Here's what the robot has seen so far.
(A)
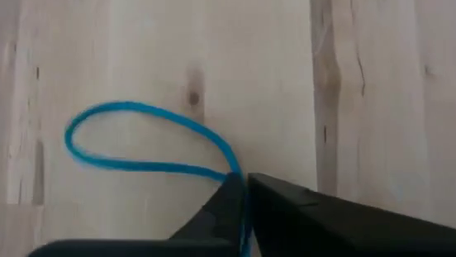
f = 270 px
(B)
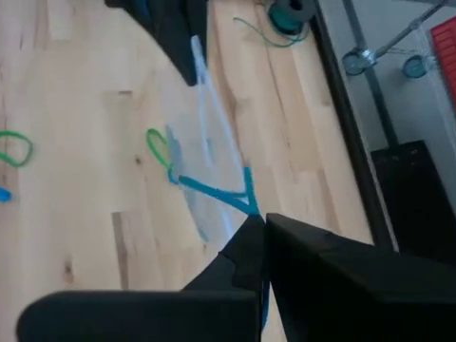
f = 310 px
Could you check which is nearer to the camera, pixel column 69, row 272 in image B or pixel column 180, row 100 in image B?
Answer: pixel column 69, row 272 in image B
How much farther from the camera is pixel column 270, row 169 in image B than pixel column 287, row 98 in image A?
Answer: 35.6 centimetres
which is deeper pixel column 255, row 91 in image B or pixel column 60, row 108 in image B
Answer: pixel column 255, row 91 in image B
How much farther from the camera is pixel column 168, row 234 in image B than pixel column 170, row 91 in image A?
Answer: 28.9 centimetres
